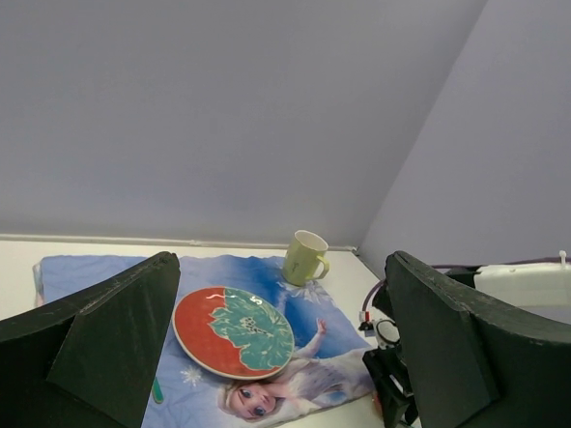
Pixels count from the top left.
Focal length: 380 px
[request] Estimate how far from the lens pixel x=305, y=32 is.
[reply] Roughly 75.8cm.
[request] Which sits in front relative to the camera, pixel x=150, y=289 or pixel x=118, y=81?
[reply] Pixel x=150, y=289, I think.
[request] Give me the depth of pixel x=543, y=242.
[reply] About 78.1cm.
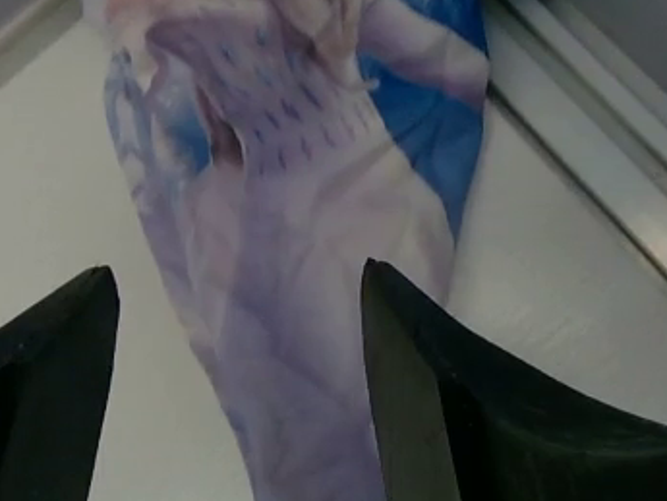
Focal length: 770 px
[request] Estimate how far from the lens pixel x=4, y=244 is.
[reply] Roughly 35.1cm.
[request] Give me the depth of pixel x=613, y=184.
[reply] About 30.5cm.
